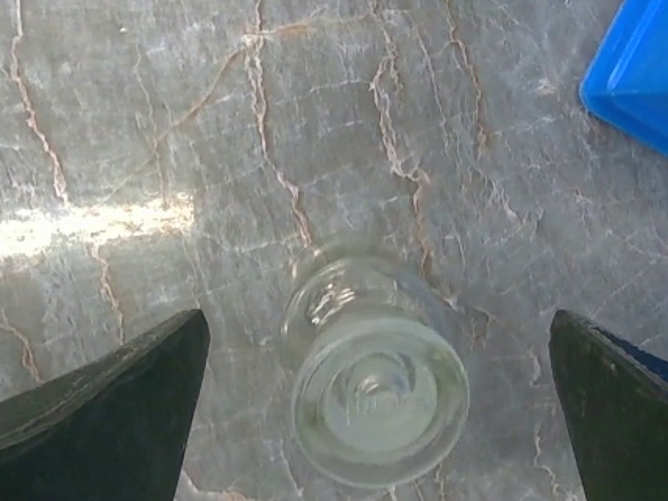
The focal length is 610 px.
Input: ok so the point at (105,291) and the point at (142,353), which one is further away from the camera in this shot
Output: the point at (105,291)
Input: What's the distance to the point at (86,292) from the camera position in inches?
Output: 8.3 inches
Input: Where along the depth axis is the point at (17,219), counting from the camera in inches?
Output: 8.0 inches
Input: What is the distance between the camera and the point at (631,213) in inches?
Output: 8.4 inches
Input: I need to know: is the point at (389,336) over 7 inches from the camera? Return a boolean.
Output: false
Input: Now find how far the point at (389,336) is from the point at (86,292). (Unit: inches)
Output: 4.9 inches
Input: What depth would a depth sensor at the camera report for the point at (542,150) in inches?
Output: 8.2 inches
